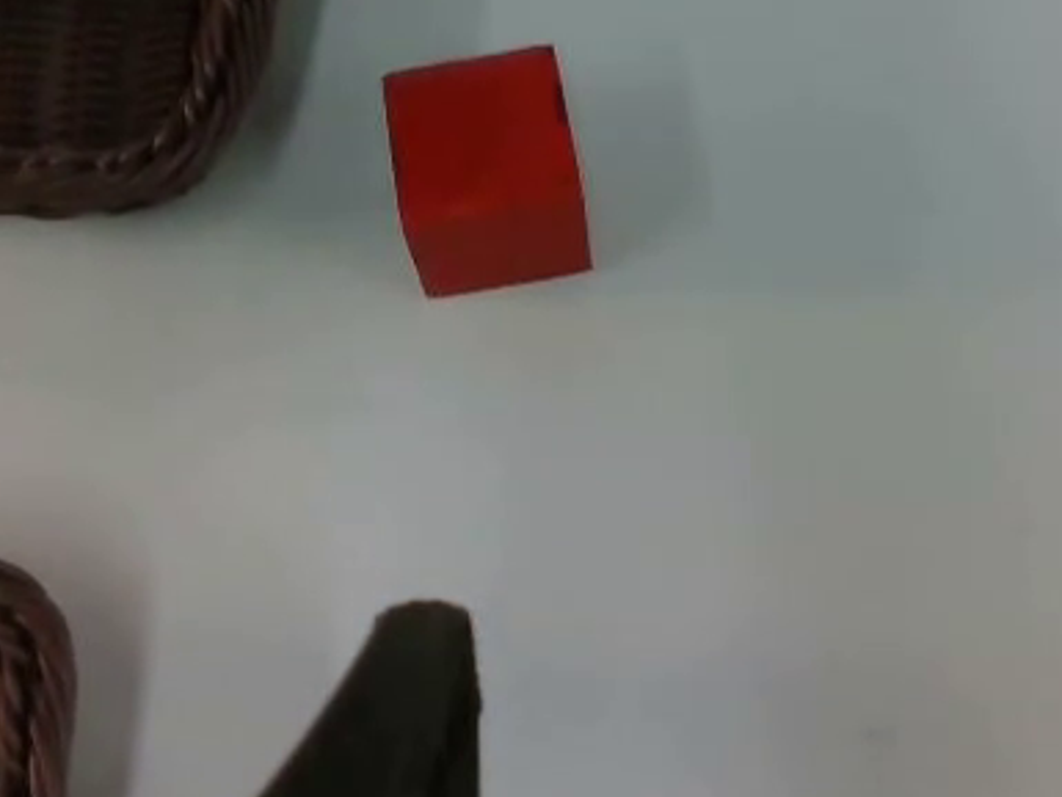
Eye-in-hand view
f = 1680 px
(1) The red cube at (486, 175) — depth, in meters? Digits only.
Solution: 0.450
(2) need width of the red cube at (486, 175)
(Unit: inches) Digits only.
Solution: 1.9
